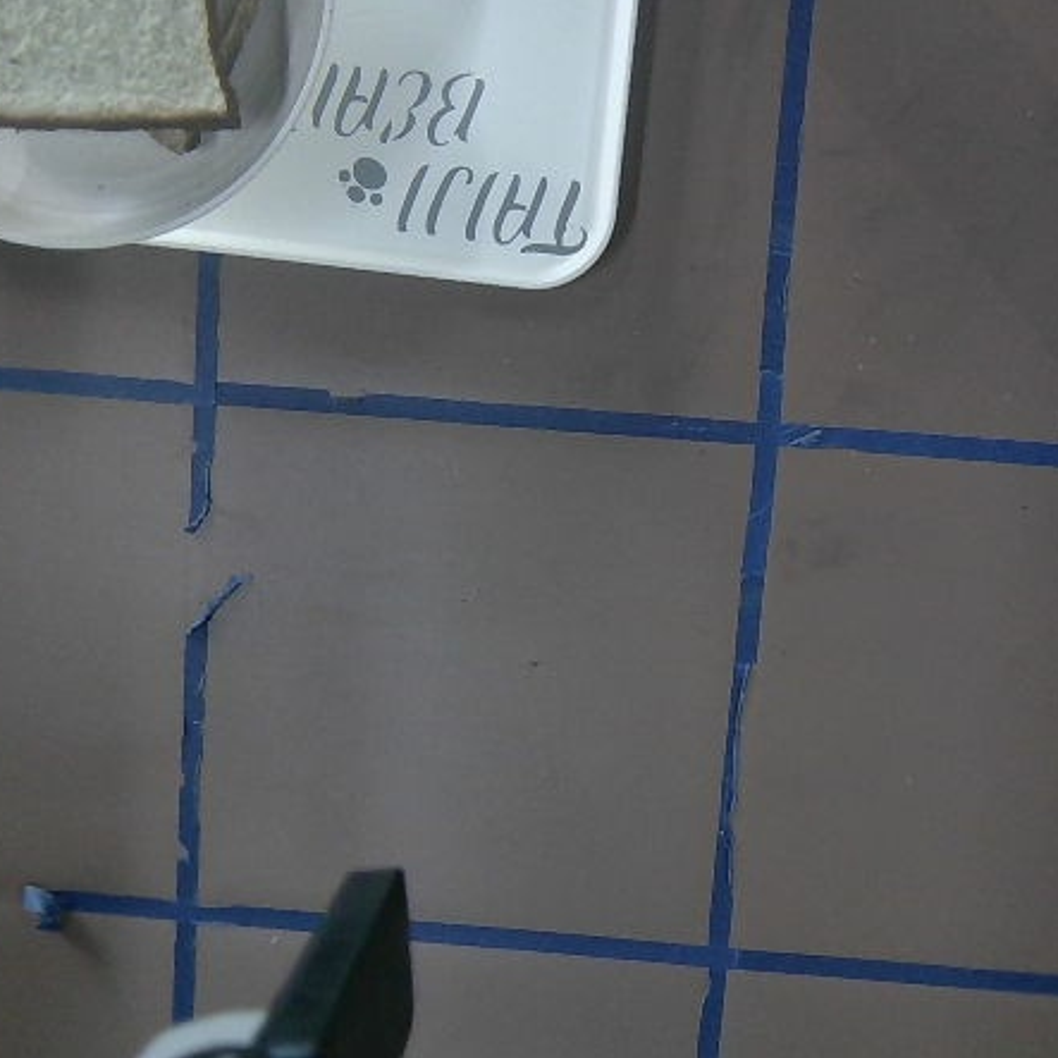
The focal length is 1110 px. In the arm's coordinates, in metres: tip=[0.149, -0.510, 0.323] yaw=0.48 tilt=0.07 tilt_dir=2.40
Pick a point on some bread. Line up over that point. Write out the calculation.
Bread: at (44, 20)
Spot straight below the gripper: (706, 587)
Error right in the picture ≈ -0.214 m
Error up in the picture ≈ 0.206 m
Picture right, in the arm's axes = (cos(yaw), sin(yaw)) = (cos(0.48), sin(0.48)) = (0.887, 0.462)
Picture up, in the arm's axes = (-sin(yaw), cos(yaw)) = (-0.462, 0.887)
Move = error right × picture right + error up × picture up = -0.214 × (0.887, 0.462) + 0.206 × (-0.462, 0.887) = (-0.285, 0.084) m
Goal = tip + move = (0.149, -0.510) + (-0.285, 0.084) = (-0.136, -0.426) m
Length of the move = √((-0.285)² + 0.084²) = 0.297 m
Already lined up (within 0.02 m)? 0.297 ≥ 0.02, so no
